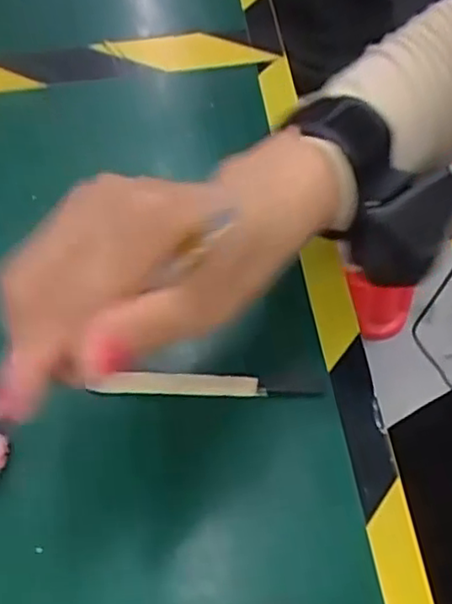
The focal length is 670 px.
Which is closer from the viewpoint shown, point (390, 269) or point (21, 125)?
point (390, 269)

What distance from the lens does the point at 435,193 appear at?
0.995 ft

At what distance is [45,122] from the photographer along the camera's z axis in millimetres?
493

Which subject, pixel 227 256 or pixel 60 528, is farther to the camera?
pixel 60 528

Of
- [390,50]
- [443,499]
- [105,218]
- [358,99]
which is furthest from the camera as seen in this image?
[443,499]

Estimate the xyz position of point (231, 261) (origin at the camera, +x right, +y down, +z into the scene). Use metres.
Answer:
(0.002, -0.014, 0.234)

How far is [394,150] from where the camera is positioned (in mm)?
309

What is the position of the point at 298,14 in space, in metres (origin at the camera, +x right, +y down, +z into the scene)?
(0.074, -0.295, 0.718)

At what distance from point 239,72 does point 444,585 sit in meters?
0.375

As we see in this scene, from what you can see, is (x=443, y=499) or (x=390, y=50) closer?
(x=390, y=50)

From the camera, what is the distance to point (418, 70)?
334 mm

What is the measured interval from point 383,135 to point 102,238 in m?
0.150

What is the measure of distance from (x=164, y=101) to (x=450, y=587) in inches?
15.33

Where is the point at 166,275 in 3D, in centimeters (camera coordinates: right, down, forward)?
(-2.0, -0.8, 21.8)

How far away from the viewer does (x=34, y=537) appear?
10.74 inches

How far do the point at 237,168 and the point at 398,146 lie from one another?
0.078m

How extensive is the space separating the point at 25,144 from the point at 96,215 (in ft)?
1.058

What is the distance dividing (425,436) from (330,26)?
1.590ft

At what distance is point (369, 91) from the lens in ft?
1.055

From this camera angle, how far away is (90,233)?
8.62 inches

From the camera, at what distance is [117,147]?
1.778 feet

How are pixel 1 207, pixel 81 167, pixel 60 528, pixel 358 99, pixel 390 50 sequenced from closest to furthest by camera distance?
pixel 60 528, pixel 358 99, pixel 390 50, pixel 1 207, pixel 81 167

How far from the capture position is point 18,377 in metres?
0.216
